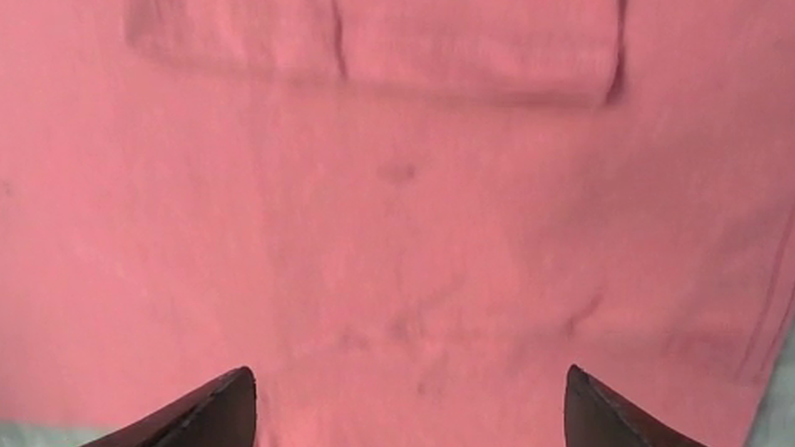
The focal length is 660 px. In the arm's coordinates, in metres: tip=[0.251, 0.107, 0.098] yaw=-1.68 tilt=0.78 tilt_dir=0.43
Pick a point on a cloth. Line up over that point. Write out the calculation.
Cloth: pixel (124, 215)
Where the gripper would land: (535, 304)
Error right in the picture ~ -0.196 m
Error up in the picture ~ 0.024 m
Picture right, in the arm's axes = (cos(yaw), sin(yaw)) = (cos(-1.68), sin(-1.68)) = (-0.109, -0.994)
Picture up, in the arm's axes = (-sin(yaw), cos(yaw)) = (0.994, -0.109)
Move = error right * picture right + error up * picture up = -0.196 * (-0.109, -0.994) + 0.024 * (0.994, -0.109) = (0.045, 0.192) m
Target = tip + move = (0.251, 0.107) + (0.045, 0.192) = (0.296, 0.299) m
Distance to move = sqrt(0.045**2 + 0.192**2) = 0.197 m
Lined up before moving (within 0.02 m)? 0.197 >= 0.02, so no
